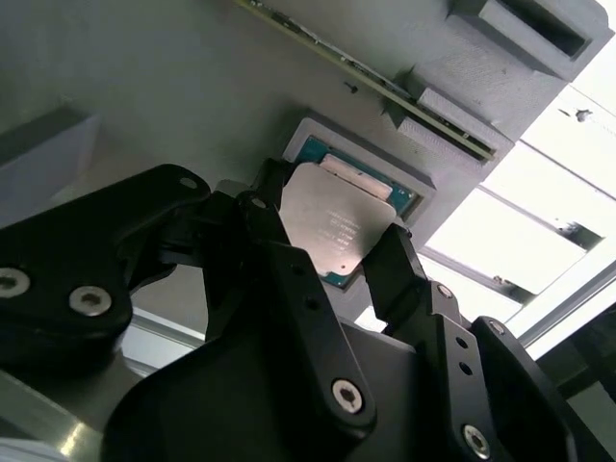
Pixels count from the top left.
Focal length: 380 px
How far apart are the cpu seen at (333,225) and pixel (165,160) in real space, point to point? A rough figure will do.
Approximately 72 millimeters

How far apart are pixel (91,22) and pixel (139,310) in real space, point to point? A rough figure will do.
Approximately 141 millimeters

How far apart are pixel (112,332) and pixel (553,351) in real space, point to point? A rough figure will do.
Approximately 1660 millimeters

